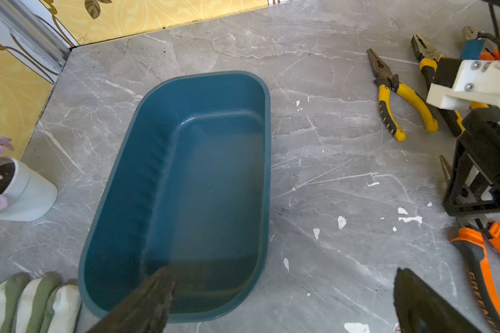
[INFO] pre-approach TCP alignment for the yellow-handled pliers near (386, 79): Right: 5.9 inches, up: 1.2 inches.
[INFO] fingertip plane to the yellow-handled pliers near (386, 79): 10.4 inches.
